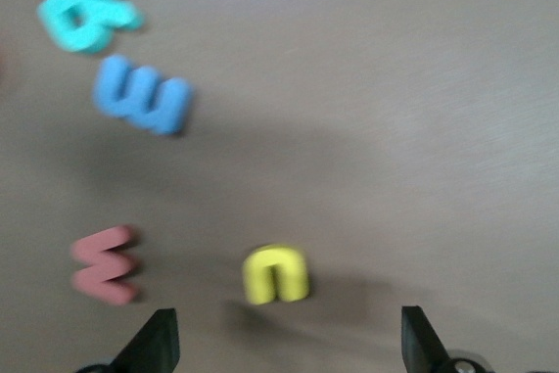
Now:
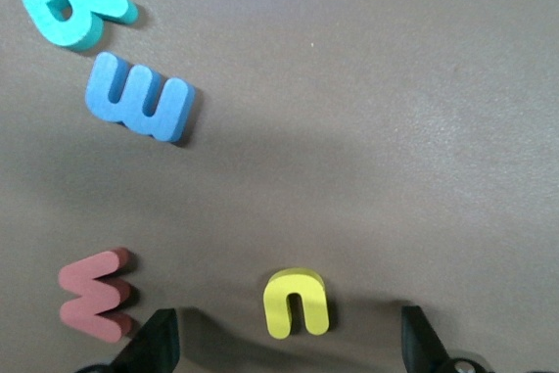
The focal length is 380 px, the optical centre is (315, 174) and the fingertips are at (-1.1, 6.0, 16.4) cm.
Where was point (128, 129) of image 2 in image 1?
[131, 123]
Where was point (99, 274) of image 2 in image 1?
[107, 247]
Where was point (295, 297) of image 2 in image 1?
[276, 268]
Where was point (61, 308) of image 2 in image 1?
[73, 276]
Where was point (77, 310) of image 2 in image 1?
[87, 278]
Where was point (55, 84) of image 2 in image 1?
[65, 83]
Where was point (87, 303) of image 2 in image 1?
[96, 271]
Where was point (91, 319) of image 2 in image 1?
[99, 286]
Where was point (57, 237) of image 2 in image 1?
[71, 215]
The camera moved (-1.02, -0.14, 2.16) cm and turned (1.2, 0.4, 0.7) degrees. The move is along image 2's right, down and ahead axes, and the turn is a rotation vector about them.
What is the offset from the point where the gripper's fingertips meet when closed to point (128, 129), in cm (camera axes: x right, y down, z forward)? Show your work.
Same point in image 1: (131, 123)
Lens distortion: small
Without the rotation = (131, 123) rotated by (-1.2, -0.4, -0.7) degrees = (128, 133)
Disparity in y = 133 − 129 = 4 px, too small to triangulate
Depth by eye ≈ 14.7 cm
Right of the camera = (x − centre x) × depth ÷ focal length = (128 − 315) × 14.7 ÷ 380 = -7.2 cm
Down from the camera = (y − centre y) × depth ÷ focal length = (129 − 174) × 14.7 ÷ 380 = -1.7 cm
From the fingertips = (right, down, depth) − fingertips = (-7.2, -1.7, 14.7) − (-1.1, 6.0, 16.4) = (-6.1, -7.7, -1.7) cm
Between the fingers? no
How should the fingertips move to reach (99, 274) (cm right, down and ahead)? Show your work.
Same point in image 1: (107, 247)
Lens distortion: small
Without the rotation = (107, 247) rotated by (-1.2, -0.4, -0.7) degrees = (104, 258)
Disparity in y = 258 − 274 = -16 px
Pixels from centre = 258 − 174 = 84 px
Depth = (focal length × move down − pixels from centre × move ahead) ÷ disparity = (380 × (-0.14) − 84 × 2.16) ÷ (-16) = (-53.2 − 181.44) ÷ (-16) = -234.64 ÷ (-16) = 14.7 cm
Right of the camera = (x − centre x) × depth ÷ focal length = (99 − 315) × 14.7 ÷ 380 = -8.4 cm
Down from the camera = (y − centre y) × depth ÷ focal length = (274 − 174) × 14.7 ÷ 380 = 3.9 cm
From the fingertips = (right, down, depth) − fingertips = (-8.4, 3.9, 14.7) − (-1.1, 6.0, 16.4) = (-7.3, -2.1, -1.7) cm
Between the fingers? no
